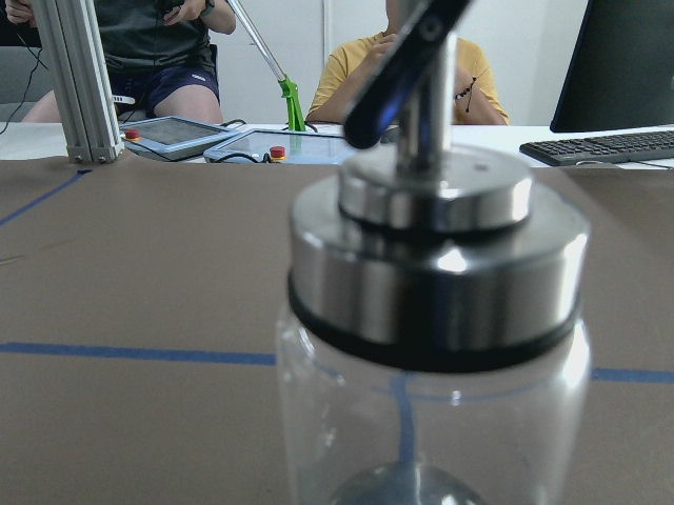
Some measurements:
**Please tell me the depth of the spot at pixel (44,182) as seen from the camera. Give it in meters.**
Close to 0.598 m.

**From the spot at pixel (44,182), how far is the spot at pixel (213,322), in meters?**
Estimated: 0.402 m.

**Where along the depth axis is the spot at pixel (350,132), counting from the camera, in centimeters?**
I'd estimate 7.7 cm.

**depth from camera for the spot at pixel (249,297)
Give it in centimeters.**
It's about 36.5 cm away.

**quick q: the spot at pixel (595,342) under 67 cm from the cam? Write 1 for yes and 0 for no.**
1

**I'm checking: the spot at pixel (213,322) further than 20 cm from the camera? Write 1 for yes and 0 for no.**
1

